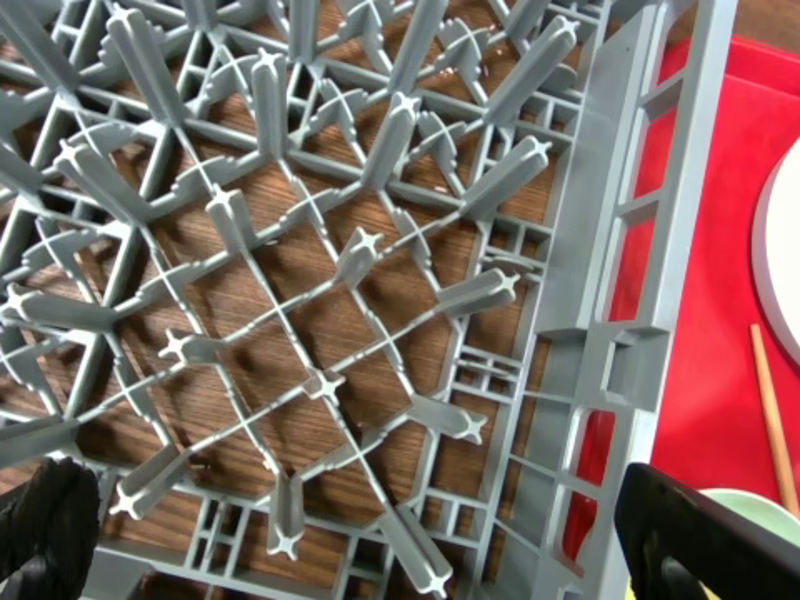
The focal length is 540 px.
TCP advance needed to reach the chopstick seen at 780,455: 15 cm
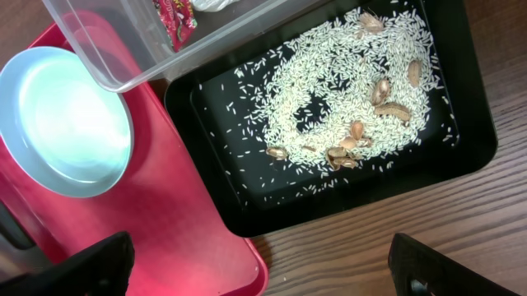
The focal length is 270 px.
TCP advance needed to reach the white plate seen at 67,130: 24 cm
